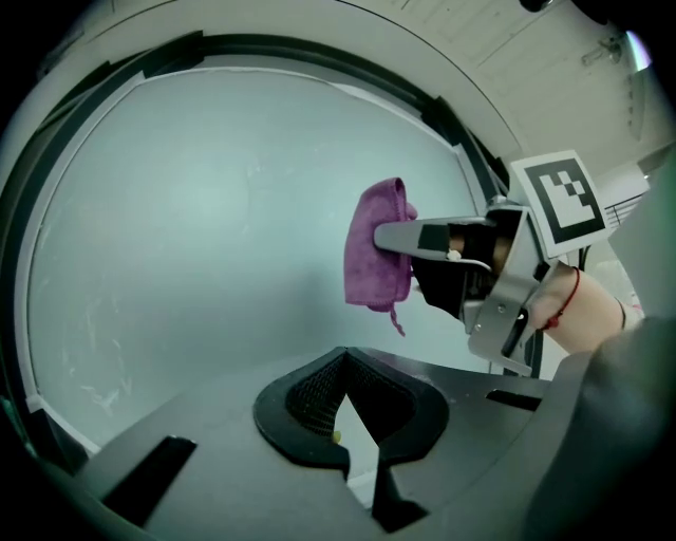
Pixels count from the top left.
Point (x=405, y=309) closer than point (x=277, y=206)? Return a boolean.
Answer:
false
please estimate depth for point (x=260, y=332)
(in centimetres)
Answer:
21.4 cm
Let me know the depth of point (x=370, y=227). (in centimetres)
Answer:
16.6 cm
